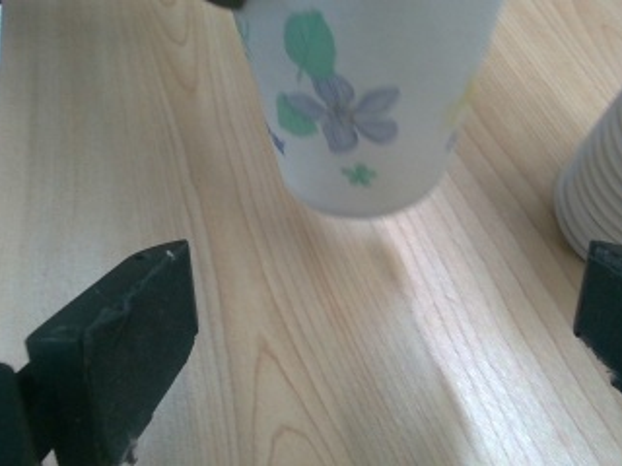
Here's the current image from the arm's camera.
[INFO] depth reading for the surface at column 599, row 369: 14.2 cm
[INFO] farthest of the surface at column 465, row 257 and the flowered cup seen at column 364, row 107: The surface at column 465, row 257
[INFO] deeper of the surface at column 597, row 340 and the surface at column 451, row 187: The surface at column 451, row 187
[INFO] range to the surface at column 123, row 138: 21.5 cm
[INFO] farther from camera (the surface at column 123, row 379 vs the surface at column 541, row 228): The surface at column 541, row 228
[INFO] the surface at column 597, row 340 to the flowered cup seen at column 364, row 107 dist: 6.8 cm
[INFO] Euclidean distance the surface at column 123, row 379 to the surface at column 451, row 187: 15.4 cm
